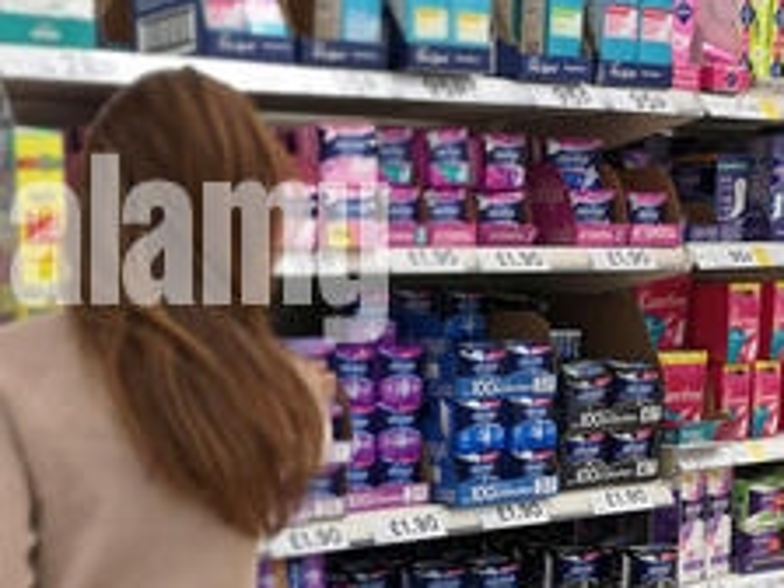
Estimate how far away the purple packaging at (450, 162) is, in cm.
285.4
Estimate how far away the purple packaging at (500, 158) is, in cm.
293.9
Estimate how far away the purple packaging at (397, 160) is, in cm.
280.3
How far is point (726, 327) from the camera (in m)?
3.420
